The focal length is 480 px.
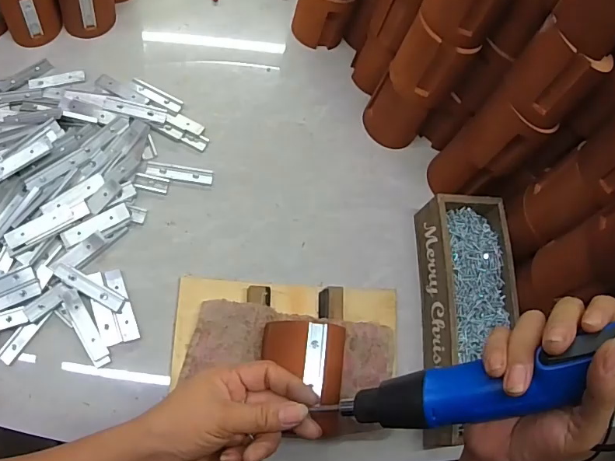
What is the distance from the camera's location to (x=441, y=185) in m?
0.60

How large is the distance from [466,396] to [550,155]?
36.8 cm

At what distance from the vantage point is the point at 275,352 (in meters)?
0.43

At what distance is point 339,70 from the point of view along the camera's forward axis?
671 millimetres

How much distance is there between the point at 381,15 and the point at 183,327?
1.430ft

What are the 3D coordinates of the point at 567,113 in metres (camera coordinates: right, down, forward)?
(0.286, -0.110, 0.450)

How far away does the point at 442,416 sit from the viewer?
10.61 inches

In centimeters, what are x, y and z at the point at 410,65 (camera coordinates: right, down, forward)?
(12.5, -18.1, 52.0)

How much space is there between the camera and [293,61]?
0.66 meters

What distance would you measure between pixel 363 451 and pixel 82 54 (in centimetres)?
61.3

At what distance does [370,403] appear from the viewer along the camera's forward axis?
0.30 metres

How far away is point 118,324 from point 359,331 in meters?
0.25

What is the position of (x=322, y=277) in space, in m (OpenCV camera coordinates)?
(0.018, 0.053, 0.550)

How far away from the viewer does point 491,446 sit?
268 millimetres

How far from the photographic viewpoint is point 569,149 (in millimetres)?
498

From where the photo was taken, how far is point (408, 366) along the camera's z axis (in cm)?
53.2
